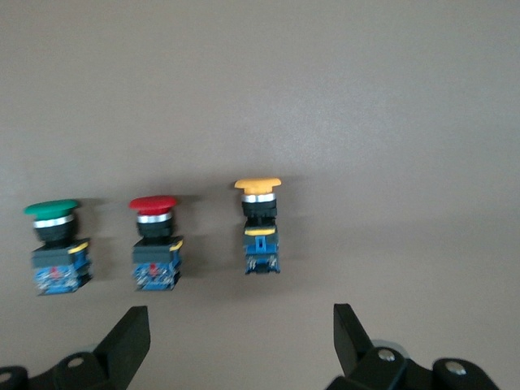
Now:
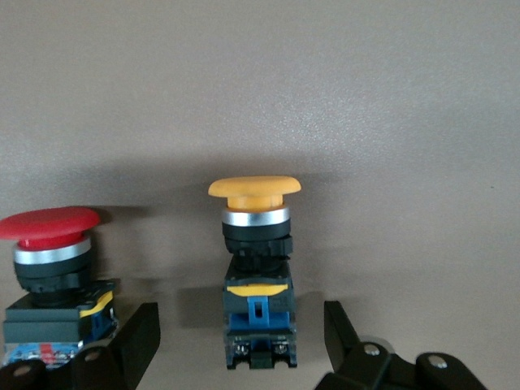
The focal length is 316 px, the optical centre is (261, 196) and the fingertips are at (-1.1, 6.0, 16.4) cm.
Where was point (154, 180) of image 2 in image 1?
[203, 181]
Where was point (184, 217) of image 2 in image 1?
[220, 200]
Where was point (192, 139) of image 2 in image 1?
[224, 158]
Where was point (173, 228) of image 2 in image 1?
[213, 207]
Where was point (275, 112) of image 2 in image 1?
[268, 143]
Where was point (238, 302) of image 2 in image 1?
[250, 239]
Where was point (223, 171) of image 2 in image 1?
[240, 175]
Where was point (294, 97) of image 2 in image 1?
[278, 135]
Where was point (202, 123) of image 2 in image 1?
[229, 150]
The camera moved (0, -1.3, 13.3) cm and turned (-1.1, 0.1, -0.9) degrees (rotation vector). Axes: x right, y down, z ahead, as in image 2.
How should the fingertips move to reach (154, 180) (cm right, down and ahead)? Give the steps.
Match in image 1: (203, 181)
Lens distortion: small
Corrected for the turn = (203, 181) rotated by (1.1, -0.1, 0.9) degrees = (203, 174)
Shift in x = 203 - 154 = 49 px
Pixels from centre = 203 - 261 = -58 px
Depth = (focal length × move right - pixels from centre × move ahead) / shift = (316 × 0 - (-58) × 13.3) / 49 = (0 - (-771.4)) / 49 = 771.4 / 49 = 15.7 cm
Right of the camera = (x - centre x) × depth / focal length = (154 - 261) × 15.7 / 316 = -5.3 cm
Down from the camera = (y - centre y) × depth / focal length = (180 - 196) × 15.7 / 316 = -0.8 cm
Offset = (right, down, depth) - fingertips = (-5.3, -0.8, 15.7) - (-1.1, 6.0, 16.4) = (-4.2, -6.8, -0.7) cm
Between the fingers? no
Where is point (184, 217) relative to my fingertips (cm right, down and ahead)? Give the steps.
Match in image 1: (220, 200)
Lens distortion: small
Corrected for the turn = (220, 200) rotated by (1.1, -0.1, 0.9) degrees = (219, 193)
Shift in x = 219 - 184 = 35 px
Pixels from centre = 219 - 261 = -42 px
Depth = (focal length × move right - pixels from centre × move ahead) / shift = (316 × 0 - (-42) × 13.3) / 35 = (0 - (-558.6)) / 35 = 558.6 / 35 = 16.0 cm
Right of the camera = (x - centre x) × depth / focal length = (184 - 261) × 16.0 / 316 = -3.9 cm
Down from the camera = (y - centre y) × depth / focal length = (217 - 196) × 16.0 / 316 = 1.1 cm
Offset = (right, down, depth) - fingertips = (-3.9, 1.1, 16.0) - (-1.1, 6.0, 16.4) = (-2.8, -4.9, -0.4) cm
Between the fingers? no
